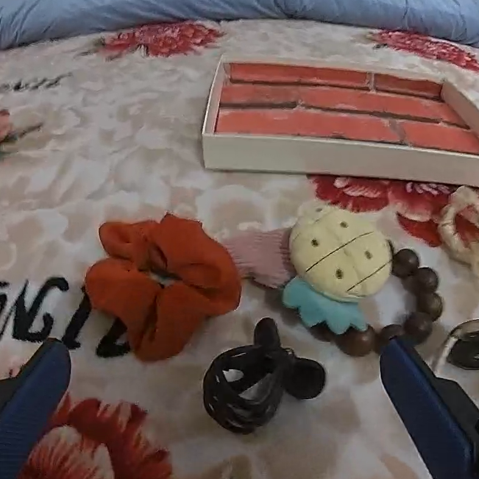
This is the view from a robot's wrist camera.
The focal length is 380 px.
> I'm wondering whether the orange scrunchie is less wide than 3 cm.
No.
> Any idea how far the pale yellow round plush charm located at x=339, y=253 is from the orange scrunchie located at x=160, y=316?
Around 10.1 cm.
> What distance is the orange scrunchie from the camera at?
Around 19.4 cm.
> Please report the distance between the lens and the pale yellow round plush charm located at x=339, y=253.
Around 19.5 cm.
